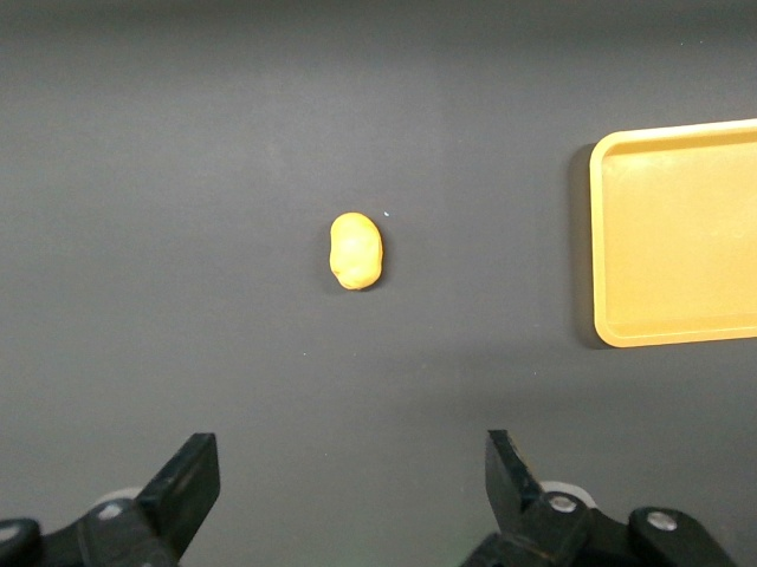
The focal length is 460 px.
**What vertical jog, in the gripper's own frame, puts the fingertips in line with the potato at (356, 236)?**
The gripper's vertical error to the potato at (356, 236), expressed in its own frame, is 90 mm up.

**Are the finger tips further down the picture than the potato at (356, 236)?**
Yes.

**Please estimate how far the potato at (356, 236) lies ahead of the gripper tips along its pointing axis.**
To be level with the potato at (356, 236), the gripper must still advance 394 mm.

